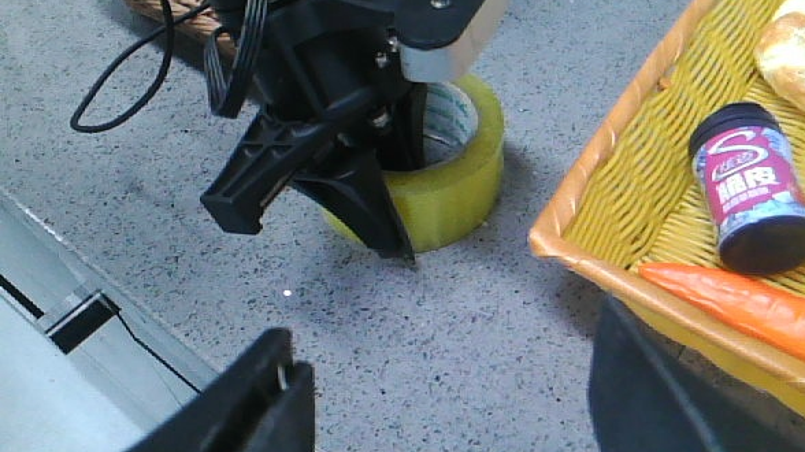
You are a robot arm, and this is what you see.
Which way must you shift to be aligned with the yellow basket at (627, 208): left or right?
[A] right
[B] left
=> [A] right
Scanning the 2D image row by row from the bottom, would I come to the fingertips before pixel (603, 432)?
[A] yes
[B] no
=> [B] no
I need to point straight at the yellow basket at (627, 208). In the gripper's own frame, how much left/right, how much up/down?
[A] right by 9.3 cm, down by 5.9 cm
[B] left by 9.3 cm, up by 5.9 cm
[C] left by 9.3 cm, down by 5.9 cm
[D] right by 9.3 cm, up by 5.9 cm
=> [A] right by 9.3 cm, down by 5.9 cm
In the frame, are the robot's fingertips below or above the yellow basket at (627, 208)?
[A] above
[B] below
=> [B] below
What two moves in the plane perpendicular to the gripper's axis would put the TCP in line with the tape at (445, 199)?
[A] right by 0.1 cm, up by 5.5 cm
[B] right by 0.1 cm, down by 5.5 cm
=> [B] right by 0.1 cm, down by 5.5 cm
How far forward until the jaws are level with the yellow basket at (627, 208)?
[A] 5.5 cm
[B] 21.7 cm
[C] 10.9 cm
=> [B] 21.7 cm
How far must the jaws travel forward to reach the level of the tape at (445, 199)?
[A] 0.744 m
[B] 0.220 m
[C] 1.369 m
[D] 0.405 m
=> [B] 0.220 m
